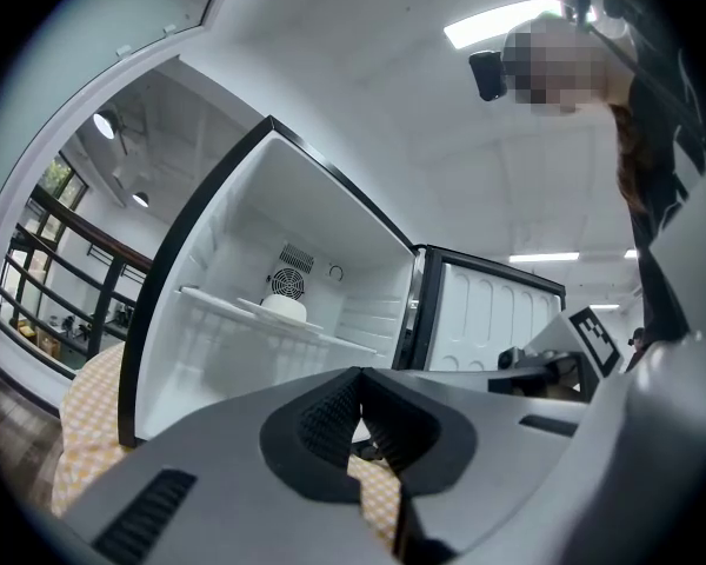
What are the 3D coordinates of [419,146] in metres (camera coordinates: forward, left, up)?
(2.099, -0.951, 1.954)

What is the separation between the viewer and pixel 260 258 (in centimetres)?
37.4

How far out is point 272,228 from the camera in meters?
0.391

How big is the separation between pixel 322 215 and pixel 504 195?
342.9 cm

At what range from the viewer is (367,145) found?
1.741 meters

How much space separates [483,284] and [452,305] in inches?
3.69

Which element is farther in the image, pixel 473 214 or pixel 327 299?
pixel 473 214

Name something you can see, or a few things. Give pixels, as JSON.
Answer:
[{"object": "plate", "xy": [251, 306]}]

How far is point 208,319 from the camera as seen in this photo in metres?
0.297

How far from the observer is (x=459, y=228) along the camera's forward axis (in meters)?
3.196

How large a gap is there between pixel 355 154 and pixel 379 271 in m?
1.748

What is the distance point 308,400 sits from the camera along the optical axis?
2.66 inches

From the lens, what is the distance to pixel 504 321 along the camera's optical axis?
0.311 metres

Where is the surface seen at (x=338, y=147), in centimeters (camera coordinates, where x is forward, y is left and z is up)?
(145.8, 14.1, 128.8)

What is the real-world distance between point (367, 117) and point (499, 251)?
370.9 centimetres

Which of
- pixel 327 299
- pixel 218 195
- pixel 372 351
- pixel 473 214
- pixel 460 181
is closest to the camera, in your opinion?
pixel 218 195

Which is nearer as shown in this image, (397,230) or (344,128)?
(397,230)

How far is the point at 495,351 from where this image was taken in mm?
296
